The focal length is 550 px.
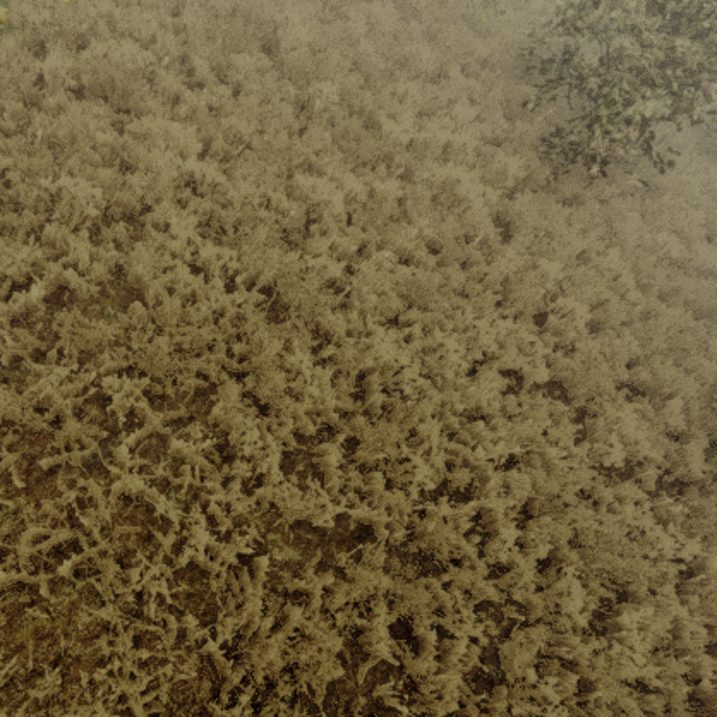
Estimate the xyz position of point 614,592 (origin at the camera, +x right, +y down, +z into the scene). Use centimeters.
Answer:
(306, 280, 708)

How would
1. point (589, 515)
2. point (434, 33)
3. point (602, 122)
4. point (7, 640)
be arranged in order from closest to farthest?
point (7, 640), point (589, 515), point (602, 122), point (434, 33)

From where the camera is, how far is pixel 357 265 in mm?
7165

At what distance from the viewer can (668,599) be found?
7387 mm

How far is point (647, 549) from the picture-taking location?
741 cm

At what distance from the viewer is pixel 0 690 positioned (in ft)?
13.6

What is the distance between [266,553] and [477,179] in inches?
240

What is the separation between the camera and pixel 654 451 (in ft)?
25.5

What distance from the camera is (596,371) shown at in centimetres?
789

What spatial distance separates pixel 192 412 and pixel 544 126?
348 inches

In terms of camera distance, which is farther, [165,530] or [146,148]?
[146,148]

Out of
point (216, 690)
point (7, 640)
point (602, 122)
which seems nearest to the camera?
point (7, 640)

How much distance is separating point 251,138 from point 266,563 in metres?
5.44

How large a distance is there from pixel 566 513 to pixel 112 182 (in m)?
6.78

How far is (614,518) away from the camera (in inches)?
284

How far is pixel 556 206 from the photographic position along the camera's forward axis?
9.13 metres

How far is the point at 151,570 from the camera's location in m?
4.62

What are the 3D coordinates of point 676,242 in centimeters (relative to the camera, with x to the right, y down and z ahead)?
(574, -214, 1044)

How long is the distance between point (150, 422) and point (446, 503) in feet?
11.6

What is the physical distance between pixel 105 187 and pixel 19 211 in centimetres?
96

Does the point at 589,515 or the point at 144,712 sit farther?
the point at 589,515

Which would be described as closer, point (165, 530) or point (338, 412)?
point (165, 530)

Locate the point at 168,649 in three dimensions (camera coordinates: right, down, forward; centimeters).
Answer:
(-160, 243, 461)
